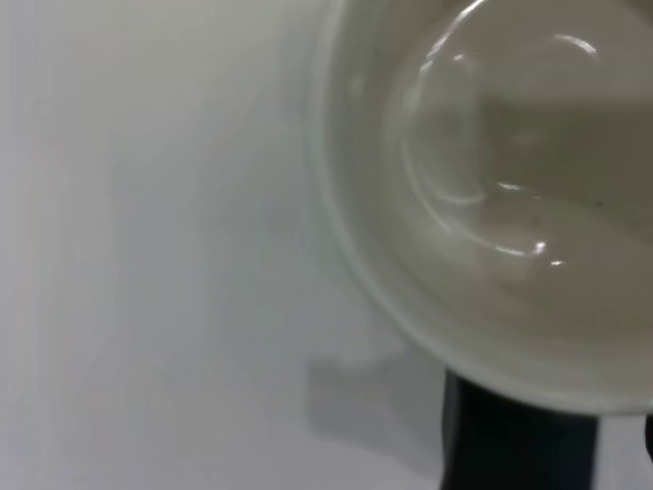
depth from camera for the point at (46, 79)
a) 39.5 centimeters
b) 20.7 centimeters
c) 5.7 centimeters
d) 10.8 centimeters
b)
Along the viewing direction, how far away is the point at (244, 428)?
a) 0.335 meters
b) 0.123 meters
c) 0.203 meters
c)
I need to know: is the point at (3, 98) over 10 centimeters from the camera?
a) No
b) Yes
b)
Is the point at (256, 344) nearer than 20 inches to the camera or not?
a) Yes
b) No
a)
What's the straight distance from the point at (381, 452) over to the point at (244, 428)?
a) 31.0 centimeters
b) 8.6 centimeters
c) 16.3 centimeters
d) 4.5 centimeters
d)
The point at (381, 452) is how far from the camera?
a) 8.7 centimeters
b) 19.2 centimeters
b)
